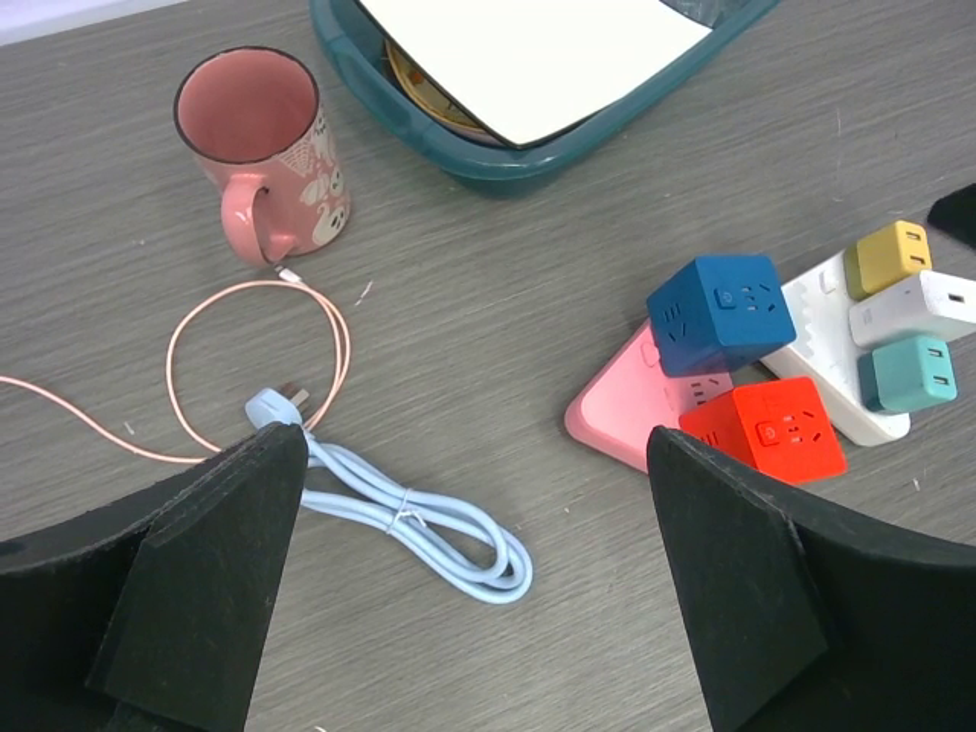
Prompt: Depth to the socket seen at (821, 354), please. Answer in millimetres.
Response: 400

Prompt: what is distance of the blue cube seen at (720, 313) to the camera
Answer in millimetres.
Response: 348

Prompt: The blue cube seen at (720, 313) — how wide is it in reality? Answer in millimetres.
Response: 79

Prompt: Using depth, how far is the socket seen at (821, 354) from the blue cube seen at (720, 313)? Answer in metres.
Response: 0.106

